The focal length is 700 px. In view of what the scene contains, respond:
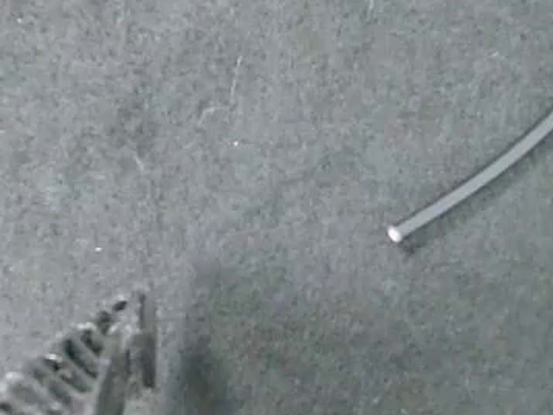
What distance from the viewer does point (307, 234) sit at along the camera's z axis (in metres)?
0.144

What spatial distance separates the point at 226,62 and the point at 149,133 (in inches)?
0.85

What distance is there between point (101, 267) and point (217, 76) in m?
0.046

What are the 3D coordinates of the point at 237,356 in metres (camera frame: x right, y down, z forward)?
(-0.008, 0.030, 0.141)

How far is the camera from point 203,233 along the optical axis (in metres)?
0.141

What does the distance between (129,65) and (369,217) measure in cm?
5.8

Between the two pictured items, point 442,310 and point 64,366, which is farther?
point 442,310

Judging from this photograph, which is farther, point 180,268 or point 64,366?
point 180,268

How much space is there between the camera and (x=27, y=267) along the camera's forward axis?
13.8cm

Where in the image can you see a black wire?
(550, 120)

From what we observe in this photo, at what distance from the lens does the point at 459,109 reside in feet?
0.486

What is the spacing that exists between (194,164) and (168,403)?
0.159 ft

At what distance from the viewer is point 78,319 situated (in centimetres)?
13.9

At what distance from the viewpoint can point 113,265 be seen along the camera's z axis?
13.9 centimetres

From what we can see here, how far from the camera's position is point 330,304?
14.3 centimetres

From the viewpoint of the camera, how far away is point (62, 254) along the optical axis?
0.138m

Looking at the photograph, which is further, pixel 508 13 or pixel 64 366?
pixel 508 13

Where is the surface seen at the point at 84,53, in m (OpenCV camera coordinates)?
(-0.039, -0.032, 0.141)
